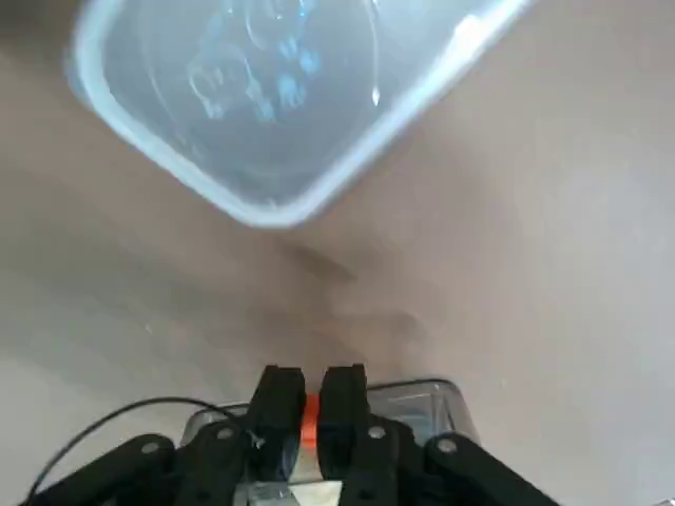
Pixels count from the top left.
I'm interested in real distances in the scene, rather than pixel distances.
What distance separates pixel (x=649, y=466) from pixel (x=618, y=237)? Use a full sentence.
Answer: The direct distance between pixel (x=649, y=466) and pixel (x=618, y=237) works out to 0.254 metres.
Which sits further from the lens, pixel (x=485, y=70) or pixel (x=296, y=240)? Use a full sentence.
Answer: In terms of distance to the camera, between pixel (x=296, y=240) and pixel (x=485, y=70) the larger belongs to pixel (x=296, y=240).
which is deeper pixel (x=54, y=142) or pixel (x=649, y=466)
Use a full sentence.
Answer: Of pixel (x=54, y=142) and pixel (x=649, y=466), the camera is farther from pixel (x=649, y=466).
How much distance lies between pixel (x=600, y=27) and pixel (x=485, y=70), point to point? Use a full sentence.
Answer: From pixel (x=600, y=27) to pixel (x=485, y=70) it is 0.045 metres.
From where this photo was taken, how far away is pixel (x=328, y=76)? Use a full sentence.
Answer: The distance between the lens and pixel (x=328, y=76) is 0.163 metres.
Is pixel (x=600, y=27) in excess of 0.29 metres from the lens? Write 1 for yes and 0 for no.
Answer: 0
Length of the straight line joining pixel (x=328, y=76) and pixel (x=296, y=240)? Use a full sentence.
Answer: Going straight from pixel (x=328, y=76) to pixel (x=296, y=240) covers 0.079 metres.
